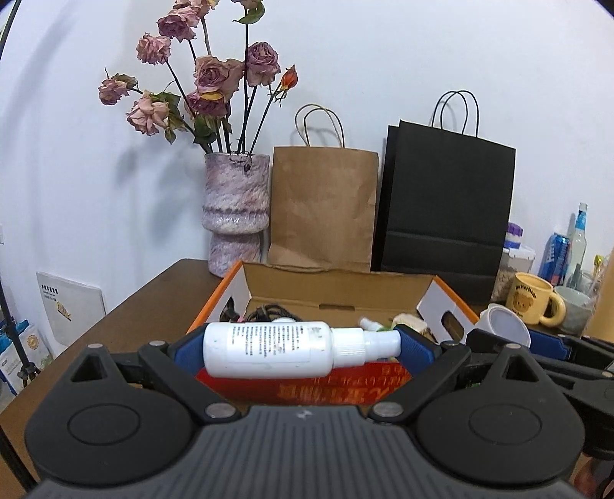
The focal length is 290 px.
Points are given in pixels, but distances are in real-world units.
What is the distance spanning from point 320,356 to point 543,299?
53.7cm

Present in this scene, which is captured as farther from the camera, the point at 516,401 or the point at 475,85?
the point at 475,85

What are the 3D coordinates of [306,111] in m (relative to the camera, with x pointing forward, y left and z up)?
(0.538, -0.002, 0.299)

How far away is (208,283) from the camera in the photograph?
52.3 centimetres

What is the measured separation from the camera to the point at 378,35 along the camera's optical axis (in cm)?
46.6

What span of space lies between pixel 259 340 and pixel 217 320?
217 millimetres

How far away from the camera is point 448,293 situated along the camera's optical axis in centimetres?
39.5

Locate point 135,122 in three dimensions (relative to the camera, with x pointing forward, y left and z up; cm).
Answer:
(35.3, 26.4, 20.9)

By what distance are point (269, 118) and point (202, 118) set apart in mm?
154

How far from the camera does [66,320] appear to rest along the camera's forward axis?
79.0 cm

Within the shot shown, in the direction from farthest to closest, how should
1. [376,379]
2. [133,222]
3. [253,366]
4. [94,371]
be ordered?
1. [133,222]
2. [376,379]
3. [253,366]
4. [94,371]

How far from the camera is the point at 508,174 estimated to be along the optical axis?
0.430 metres

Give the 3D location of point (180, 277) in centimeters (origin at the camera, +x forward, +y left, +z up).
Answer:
(53.1, 24.8, -4.2)

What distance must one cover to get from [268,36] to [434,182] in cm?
46.8

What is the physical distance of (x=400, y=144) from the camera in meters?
0.449

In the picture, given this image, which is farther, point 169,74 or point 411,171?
point 169,74

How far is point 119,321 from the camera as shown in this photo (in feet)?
1.175

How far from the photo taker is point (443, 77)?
1.580 feet

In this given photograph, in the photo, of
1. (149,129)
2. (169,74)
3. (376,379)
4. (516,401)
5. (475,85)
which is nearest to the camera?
(516,401)

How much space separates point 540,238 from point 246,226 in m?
0.724

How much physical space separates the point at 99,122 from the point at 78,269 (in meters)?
0.472

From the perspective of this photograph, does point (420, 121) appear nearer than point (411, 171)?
No

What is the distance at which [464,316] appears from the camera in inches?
13.19
